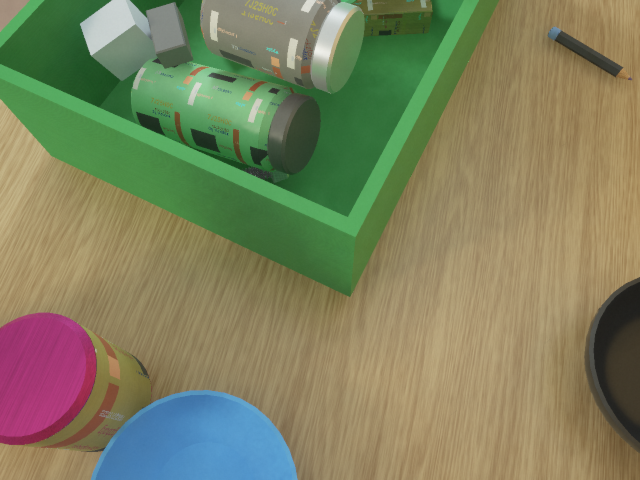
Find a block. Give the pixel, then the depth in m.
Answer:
[169, 35], 0.409 m

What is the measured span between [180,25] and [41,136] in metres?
0.15

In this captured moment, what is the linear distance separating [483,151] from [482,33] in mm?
136

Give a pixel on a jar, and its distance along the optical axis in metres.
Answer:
(228, 114), 0.399 metres

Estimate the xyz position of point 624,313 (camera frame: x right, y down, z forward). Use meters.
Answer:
(0.227, 0.055, 0.404)

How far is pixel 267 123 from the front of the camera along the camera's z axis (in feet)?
1.28

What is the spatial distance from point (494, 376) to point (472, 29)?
27.3 cm

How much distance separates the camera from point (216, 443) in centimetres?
38.7

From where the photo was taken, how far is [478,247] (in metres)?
0.45

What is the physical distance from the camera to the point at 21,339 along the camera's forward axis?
312 millimetres

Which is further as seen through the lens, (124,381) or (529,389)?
(529,389)

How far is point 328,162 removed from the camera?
478mm

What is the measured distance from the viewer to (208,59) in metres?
0.53

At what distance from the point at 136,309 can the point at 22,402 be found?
139 millimetres

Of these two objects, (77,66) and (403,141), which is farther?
(77,66)

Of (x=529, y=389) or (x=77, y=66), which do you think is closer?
(x=529, y=389)

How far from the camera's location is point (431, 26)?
0.54 m

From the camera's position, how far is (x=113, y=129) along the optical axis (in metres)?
0.36

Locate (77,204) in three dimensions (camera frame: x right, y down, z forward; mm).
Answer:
(-211, -31, 471)
